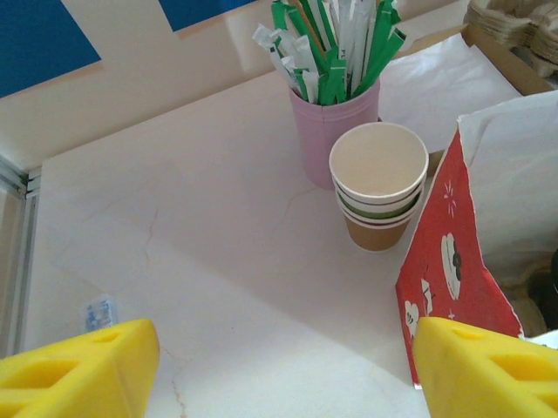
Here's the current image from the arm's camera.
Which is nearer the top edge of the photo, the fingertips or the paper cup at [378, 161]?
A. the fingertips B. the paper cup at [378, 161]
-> B
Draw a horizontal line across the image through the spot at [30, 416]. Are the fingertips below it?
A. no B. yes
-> A
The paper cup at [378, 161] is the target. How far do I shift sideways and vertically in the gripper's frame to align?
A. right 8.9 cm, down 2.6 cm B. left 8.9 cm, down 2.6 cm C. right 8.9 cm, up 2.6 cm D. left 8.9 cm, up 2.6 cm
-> A
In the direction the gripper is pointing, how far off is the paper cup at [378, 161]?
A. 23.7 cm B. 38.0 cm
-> A
